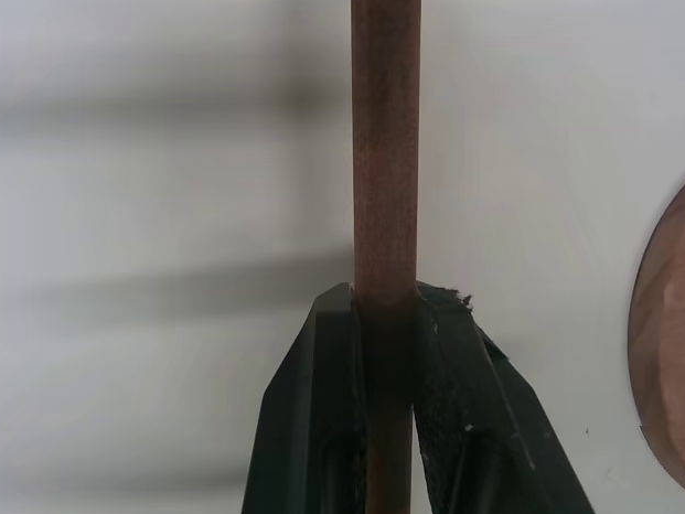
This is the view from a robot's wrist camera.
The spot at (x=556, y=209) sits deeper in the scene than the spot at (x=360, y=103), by 0.07 m.
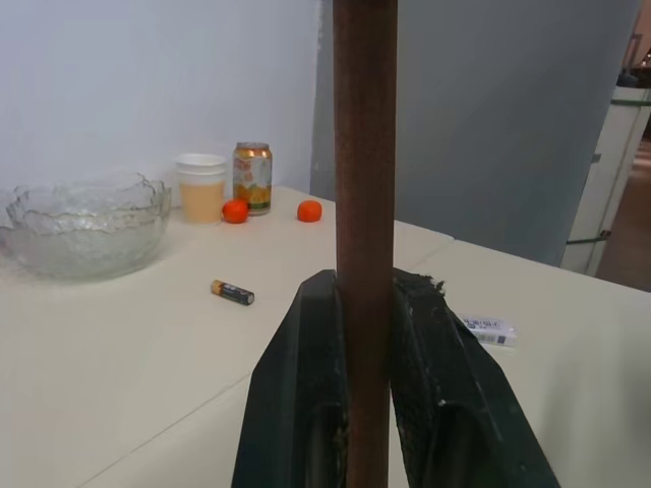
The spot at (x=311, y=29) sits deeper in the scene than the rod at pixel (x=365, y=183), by 0.74 m.
